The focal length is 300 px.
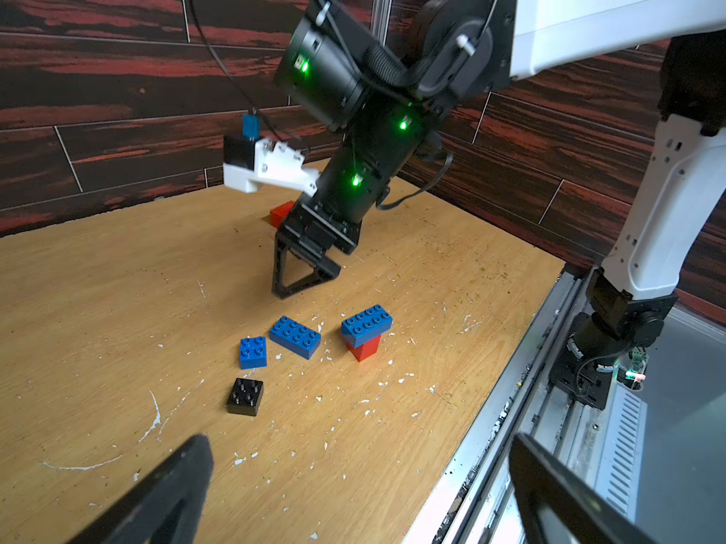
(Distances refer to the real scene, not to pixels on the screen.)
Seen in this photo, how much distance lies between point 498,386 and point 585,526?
16.14 inches

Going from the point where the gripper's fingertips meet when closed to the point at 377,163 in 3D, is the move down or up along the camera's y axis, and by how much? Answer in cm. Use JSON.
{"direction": "up", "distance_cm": 13.6}

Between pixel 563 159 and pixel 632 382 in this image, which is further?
pixel 563 159

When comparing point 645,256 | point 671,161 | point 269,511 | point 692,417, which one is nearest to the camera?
point 269,511

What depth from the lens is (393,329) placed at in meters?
0.476

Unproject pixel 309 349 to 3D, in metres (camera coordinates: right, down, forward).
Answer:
(-0.071, 0.096, 0.402)

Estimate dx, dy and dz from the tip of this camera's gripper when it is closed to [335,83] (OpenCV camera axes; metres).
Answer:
(-0.017, -0.178, 0.125)

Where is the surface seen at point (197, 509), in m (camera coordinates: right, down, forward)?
(-0.048, 0.064, 0.086)

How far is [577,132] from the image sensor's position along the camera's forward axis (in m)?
0.640

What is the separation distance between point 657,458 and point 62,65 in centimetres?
94.0

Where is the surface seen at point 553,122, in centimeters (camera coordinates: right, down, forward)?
(39.9, -29.4, 66.0)

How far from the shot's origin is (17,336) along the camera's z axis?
357mm

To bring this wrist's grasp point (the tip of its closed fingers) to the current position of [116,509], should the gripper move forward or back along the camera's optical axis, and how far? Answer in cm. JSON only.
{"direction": "back", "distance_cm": 3.2}

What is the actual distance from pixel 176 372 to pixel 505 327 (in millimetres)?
497

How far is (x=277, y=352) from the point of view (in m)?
0.410

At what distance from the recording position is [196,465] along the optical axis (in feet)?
0.278

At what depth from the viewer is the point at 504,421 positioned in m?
0.407

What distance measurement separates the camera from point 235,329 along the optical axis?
1.392 ft

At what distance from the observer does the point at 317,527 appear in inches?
11.06

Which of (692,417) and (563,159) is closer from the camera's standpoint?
(692,417)

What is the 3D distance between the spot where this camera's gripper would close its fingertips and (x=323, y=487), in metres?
0.262

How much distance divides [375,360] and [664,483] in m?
0.359

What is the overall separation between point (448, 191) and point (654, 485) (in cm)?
68.3

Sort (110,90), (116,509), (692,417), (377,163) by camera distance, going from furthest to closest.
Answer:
1. (110,90)
2. (692,417)
3. (377,163)
4. (116,509)

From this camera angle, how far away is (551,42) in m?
0.217

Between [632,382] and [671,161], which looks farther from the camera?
[632,382]

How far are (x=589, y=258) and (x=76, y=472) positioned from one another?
920 millimetres
